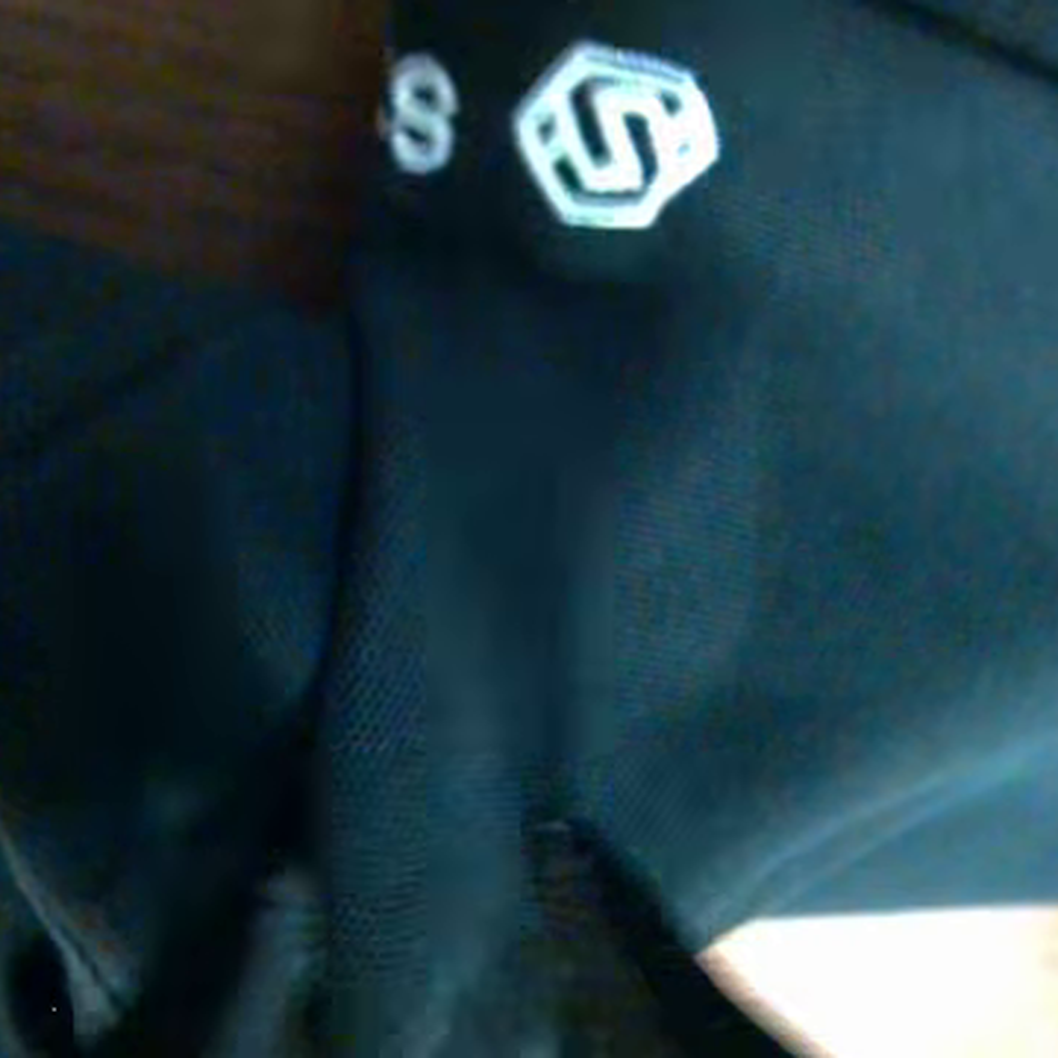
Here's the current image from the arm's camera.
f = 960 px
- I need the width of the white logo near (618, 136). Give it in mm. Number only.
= 21
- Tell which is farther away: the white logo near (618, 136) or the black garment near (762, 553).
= black garment
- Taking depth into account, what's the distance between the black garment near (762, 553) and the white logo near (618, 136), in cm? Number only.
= 7.0
